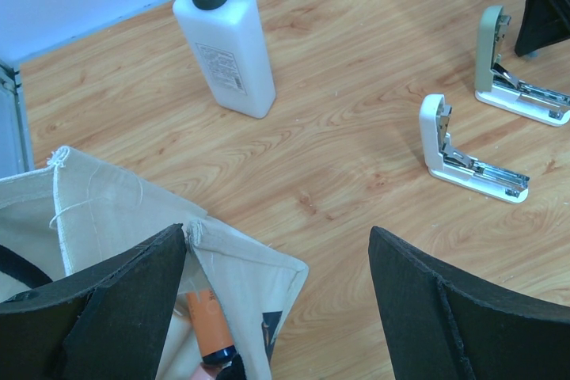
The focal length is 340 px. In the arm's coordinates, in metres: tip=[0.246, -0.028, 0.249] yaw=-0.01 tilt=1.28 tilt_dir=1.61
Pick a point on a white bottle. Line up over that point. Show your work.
White bottle: pixel (220, 24)
Going straight down, the gripper lands at: (309, 291)
Error right in the image ≈ -0.067 m
Error up in the image ≈ 0.222 m
Image right, in the arm's axes = (cos(yaw), sin(yaw)) = (cos(-0.01), sin(-0.01)) = (1.000, -0.010)
Image up, in the arm's axes = (-sin(yaw), cos(yaw)) = (0.010, 1.000)
Move = error right · image right + error up · image up = -0.067 · (1.000, -0.010) + 0.222 · (0.010, 1.000) = (-0.065, 0.223) m
Goal = tip + move = (0.246, -0.028) + (-0.065, 0.223) = (0.181, 0.195) m
Length of the move = √((-0.065)² + 0.223²) = 0.232 m
Lined up to begin with (within 0.02 m)? 0.232 ≥ 0.02, so no
